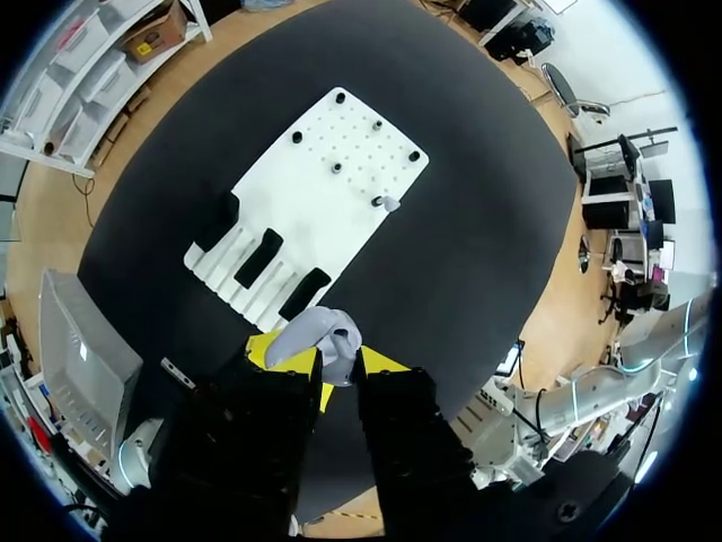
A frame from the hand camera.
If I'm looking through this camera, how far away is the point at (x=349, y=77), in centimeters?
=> Approximately 25.9 centimeters.
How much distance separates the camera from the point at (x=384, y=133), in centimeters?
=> I'd say 26.6 centimeters.
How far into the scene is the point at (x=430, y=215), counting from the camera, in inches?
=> Maybe 11.3 inches.
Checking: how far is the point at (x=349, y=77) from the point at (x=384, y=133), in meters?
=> Roughly 0.107 meters.
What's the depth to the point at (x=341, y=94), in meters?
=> About 0.243 meters from the camera.
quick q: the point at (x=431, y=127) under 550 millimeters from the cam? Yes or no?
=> Yes
